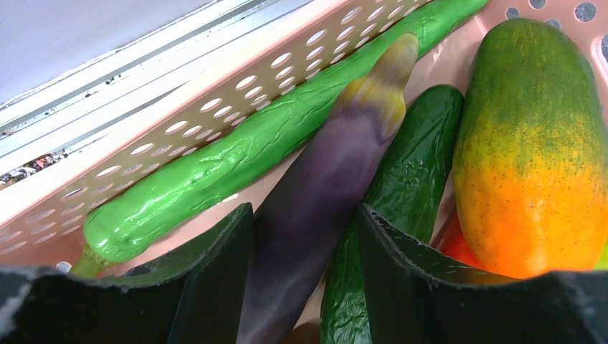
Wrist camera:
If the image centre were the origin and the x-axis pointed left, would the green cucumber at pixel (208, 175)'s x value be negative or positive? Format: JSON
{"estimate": "positive"}

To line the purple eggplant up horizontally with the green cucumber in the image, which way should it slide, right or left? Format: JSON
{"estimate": "left"}

